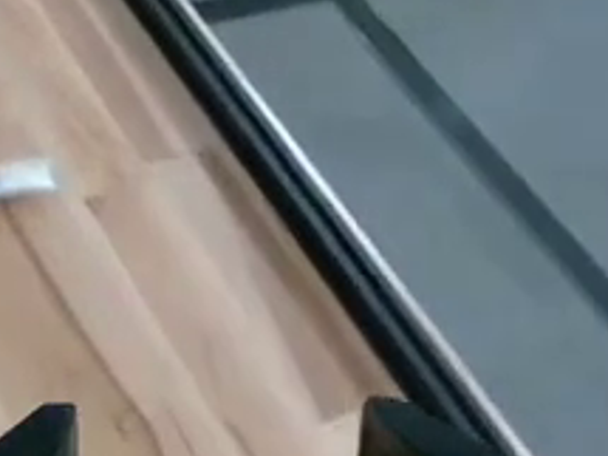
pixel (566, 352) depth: 1.696m.
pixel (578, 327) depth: 1.741m.
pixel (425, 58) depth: 2.084m.
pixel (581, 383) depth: 1.659m.
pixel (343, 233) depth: 0.505m.
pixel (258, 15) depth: 1.994m.
